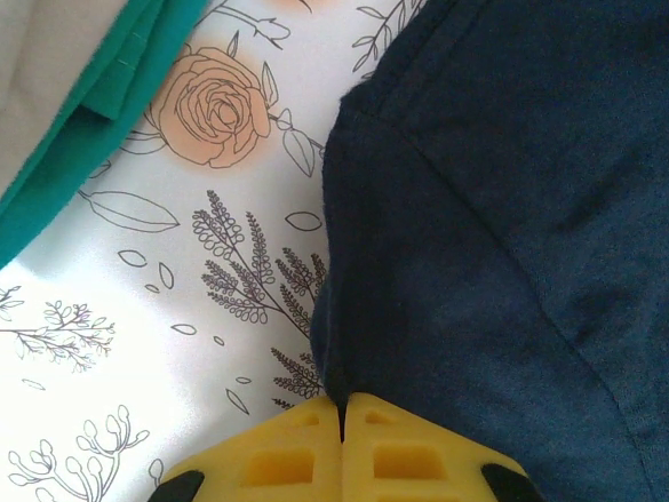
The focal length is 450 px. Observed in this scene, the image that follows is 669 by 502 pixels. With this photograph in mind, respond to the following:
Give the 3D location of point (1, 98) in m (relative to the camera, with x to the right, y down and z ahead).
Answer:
(-0.050, -0.023, 0.066)

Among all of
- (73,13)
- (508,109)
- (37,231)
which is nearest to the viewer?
(73,13)

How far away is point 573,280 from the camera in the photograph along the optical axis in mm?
119

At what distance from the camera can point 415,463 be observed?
72 millimetres

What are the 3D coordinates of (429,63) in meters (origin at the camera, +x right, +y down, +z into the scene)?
(0.023, -0.045, 0.107)

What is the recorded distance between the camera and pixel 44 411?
0.360 feet

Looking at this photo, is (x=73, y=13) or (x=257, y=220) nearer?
(x=73, y=13)

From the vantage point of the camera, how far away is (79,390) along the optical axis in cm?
11.0

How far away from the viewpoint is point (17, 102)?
6.9cm

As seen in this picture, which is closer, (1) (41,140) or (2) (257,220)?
(1) (41,140)

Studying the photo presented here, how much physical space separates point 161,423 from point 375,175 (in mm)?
84

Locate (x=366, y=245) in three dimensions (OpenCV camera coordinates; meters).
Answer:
(0.008, -0.001, 0.111)

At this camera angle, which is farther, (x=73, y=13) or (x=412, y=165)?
(x=412, y=165)

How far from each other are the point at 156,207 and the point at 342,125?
4.9 centimetres

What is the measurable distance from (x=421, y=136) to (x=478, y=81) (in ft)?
0.06

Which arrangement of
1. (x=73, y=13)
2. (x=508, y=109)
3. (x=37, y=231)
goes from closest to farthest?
(x=73, y=13) < (x=37, y=231) < (x=508, y=109)

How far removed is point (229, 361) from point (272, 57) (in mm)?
76

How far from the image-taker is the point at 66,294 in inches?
4.18

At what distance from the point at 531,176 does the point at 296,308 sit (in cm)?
6.9

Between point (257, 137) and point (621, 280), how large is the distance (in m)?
0.10

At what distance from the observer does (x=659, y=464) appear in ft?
0.42

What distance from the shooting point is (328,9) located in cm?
10.5

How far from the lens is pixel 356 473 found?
62 millimetres
